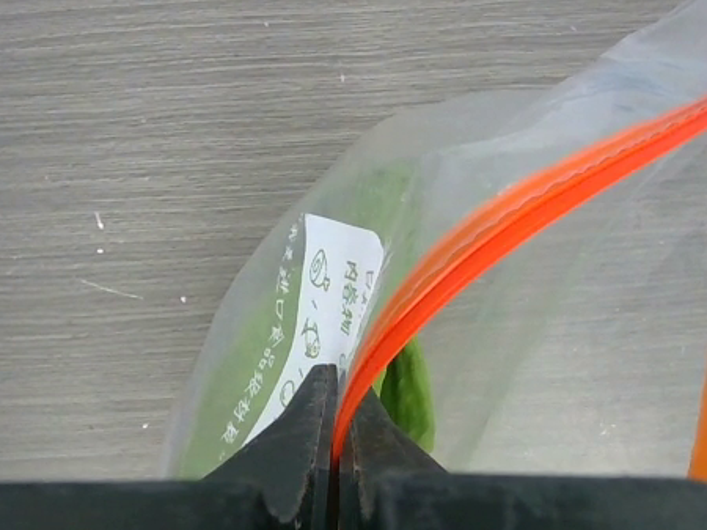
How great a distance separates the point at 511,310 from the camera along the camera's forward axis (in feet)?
1.120

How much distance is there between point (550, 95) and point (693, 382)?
0.180 m

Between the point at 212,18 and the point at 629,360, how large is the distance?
0.307 m

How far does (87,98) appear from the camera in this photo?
1.183ft

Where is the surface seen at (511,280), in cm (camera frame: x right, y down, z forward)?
(8.7, 0.9, 34.4)

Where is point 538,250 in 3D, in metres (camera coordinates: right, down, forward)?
(0.103, -0.007, 0.346)

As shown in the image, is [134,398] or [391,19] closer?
[134,398]

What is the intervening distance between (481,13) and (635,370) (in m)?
0.221

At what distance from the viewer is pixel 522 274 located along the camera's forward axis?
344 mm

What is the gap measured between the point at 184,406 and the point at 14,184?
161mm

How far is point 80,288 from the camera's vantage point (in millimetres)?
343

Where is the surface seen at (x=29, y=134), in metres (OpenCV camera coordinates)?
(-0.188, -0.075, 0.357)

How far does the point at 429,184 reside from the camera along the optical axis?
1.184ft

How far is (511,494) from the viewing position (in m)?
0.034

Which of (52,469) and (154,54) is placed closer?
(52,469)

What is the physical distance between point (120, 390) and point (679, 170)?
337 millimetres

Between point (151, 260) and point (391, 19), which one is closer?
point (151, 260)

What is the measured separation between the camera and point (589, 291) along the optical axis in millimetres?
343

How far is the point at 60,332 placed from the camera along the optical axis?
1.113 feet

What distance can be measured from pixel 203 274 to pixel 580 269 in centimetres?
21.0

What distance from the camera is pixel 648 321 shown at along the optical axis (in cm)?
34.0
